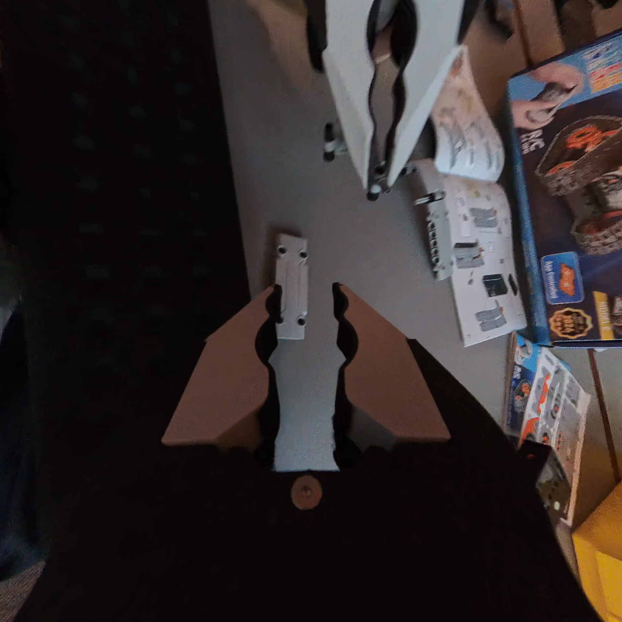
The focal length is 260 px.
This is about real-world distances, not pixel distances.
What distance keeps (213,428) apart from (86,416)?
0.087 meters

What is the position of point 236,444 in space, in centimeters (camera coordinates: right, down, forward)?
(-1.9, 3.4, 6.6)

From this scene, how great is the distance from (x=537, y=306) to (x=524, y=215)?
0.104 meters

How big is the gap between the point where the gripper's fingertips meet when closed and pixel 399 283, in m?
0.117

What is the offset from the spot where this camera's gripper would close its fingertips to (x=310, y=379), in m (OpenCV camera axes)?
(0.001, 0.062, 0.032)

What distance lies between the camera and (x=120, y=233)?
127mm

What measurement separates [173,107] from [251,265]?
0.316 ft

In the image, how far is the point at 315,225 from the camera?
0.204m

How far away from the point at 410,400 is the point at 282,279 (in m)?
0.125

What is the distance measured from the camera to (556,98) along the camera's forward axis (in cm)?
28.6

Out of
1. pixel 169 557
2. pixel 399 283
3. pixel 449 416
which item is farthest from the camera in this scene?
pixel 399 283

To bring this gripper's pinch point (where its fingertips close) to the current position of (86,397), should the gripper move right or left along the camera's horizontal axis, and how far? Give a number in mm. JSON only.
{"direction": "left", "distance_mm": 96}

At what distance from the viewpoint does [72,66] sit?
0.127 meters

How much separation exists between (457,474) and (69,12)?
0.248 metres

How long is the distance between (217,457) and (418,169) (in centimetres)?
26.1

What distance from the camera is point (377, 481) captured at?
0.170 feet

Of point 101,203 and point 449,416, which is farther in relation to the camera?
point 101,203

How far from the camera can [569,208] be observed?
0.274m

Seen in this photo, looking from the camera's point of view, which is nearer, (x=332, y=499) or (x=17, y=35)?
(x=332, y=499)

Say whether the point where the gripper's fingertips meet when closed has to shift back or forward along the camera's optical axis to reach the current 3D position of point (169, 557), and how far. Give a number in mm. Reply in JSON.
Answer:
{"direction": "back", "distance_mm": 111}

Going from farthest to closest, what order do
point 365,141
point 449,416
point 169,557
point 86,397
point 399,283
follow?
point 399,283, point 365,141, point 86,397, point 449,416, point 169,557

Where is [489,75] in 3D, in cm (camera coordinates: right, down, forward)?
(24.7, -32.5, 36.1)

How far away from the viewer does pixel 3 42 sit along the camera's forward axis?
0.118 metres

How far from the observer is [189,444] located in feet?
0.205

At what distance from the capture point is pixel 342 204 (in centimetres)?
21.8

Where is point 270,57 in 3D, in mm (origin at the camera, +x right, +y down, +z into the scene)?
(-32, -199, 204)
